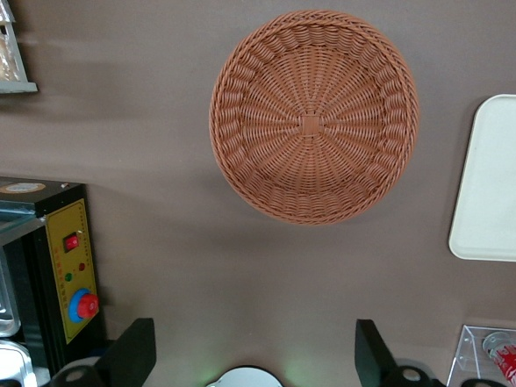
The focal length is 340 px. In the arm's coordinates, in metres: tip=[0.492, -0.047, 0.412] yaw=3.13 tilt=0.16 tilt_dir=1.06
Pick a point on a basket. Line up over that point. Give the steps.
Basket: pixel (312, 114)
Spot straight below the gripper: (293, 172)
Error right in the image ≈ 0.030 m
Error up in the image ≈ 0.088 m
Image right, in the arm's axes = (cos(yaw), sin(yaw)) = (cos(3.13), sin(3.13)) = (-1.000, 0.012)
Image up, in the arm's axes = (-sin(yaw), cos(yaw)) = (-0.012, -1.000)
Move = error right × image right + error up × image up = 0.030 × (-1.000, 0.012) + 0.088 × (-0.012, -1.000) = (-0.031, -0.088) m
Target = tip + move = (0.492, -0.047) + (-0.031, -0.088) = (0.461, -0.135) m
Length of the move = √((-0.031)² + (-0.088)²) = 0.093 m
Lined up to begin with (within 0.02 m)? 0.093 ≥ 0.02, so no
